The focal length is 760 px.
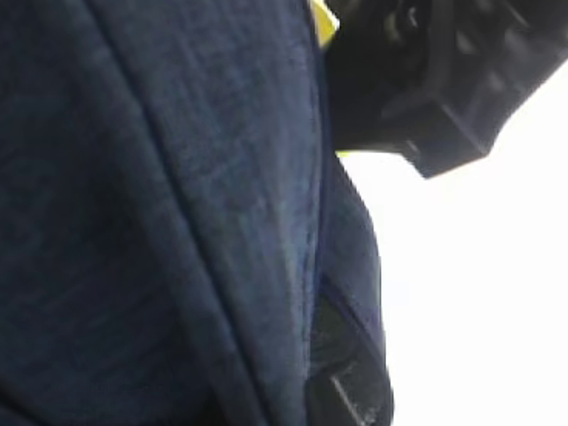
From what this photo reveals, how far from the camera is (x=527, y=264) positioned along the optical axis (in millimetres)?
358

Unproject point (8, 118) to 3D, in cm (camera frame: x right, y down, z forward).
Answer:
(-3.8, -1.3, 10.5)

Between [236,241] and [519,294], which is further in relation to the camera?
[519,294]

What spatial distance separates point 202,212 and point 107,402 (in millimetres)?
46

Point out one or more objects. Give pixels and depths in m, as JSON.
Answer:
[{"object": "lunch bag", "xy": [47, 193], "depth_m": 0.109}]

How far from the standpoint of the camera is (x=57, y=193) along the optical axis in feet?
0.359

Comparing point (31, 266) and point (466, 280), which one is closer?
point (31, 266)

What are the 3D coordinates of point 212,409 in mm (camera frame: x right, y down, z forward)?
(-10, 27, 103)

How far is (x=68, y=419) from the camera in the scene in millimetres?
125

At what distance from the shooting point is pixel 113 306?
117mm

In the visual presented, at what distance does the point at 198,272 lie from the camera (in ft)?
0.309

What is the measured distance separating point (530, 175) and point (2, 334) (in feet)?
0.959

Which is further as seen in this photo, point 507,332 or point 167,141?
point 507,332

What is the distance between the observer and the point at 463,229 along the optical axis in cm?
34.6

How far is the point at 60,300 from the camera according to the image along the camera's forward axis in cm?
11.6

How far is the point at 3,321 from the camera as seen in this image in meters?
0.117

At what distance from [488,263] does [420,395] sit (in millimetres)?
68

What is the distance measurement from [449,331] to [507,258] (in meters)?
0.045
